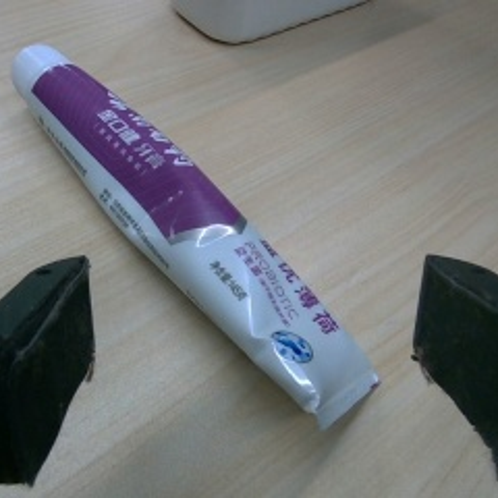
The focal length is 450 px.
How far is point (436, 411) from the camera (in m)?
0.145
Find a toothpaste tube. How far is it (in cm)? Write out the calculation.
Pixel: (162, 202)
Edge pixels: (155, 262), (223, 195)
Apparent size = √((223 - 155)² + (262 - 195)²) = 95 px
Actual size ≈ 3.3 cm
Depth = focal length · actual size / apparent size = 450 · 3.3 / 95 = 15.6 cm
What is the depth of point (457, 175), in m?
0.213
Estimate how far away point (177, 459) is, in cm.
13.1
